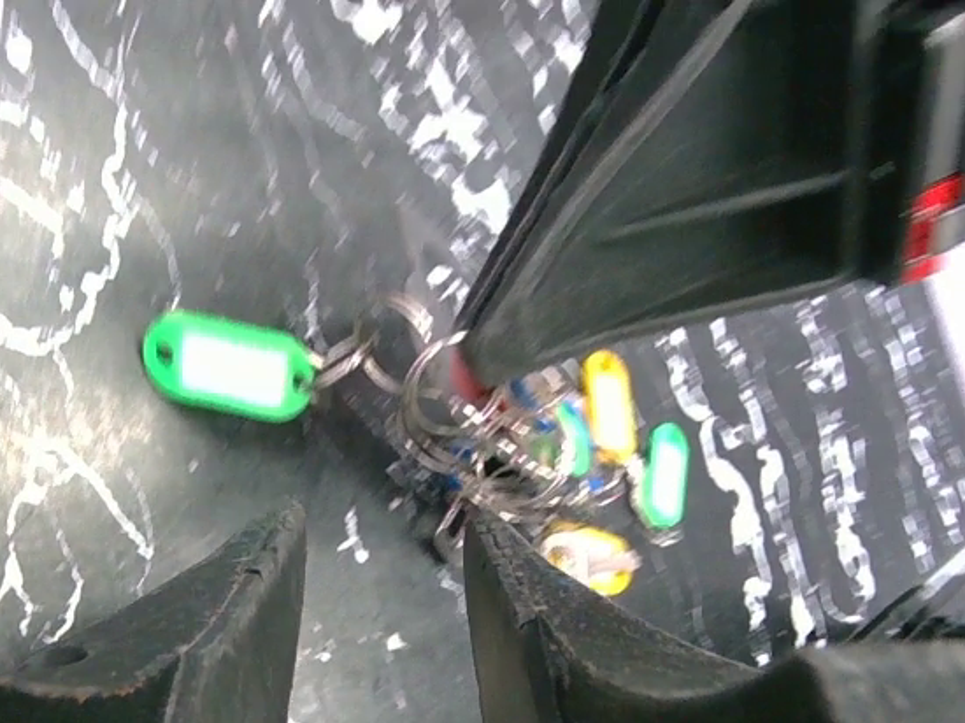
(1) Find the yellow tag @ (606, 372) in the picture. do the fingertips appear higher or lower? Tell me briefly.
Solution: In the picture, the fingertips appear lower than the yellow tag @ (606, 372).
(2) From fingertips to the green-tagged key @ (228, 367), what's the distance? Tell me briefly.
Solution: The straight-line distance between the gripper tips and the green-tagged key @ (228, 367) is 7.7 centimeters.
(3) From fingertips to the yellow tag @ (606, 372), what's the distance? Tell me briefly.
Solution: The straight-line distance between the gripper tips and the yellow tag @ (606, 372) is 18.6 centimeters.
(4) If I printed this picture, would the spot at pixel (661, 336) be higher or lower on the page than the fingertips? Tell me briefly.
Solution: The spot at pixel (661, 336) is higher in the picture.
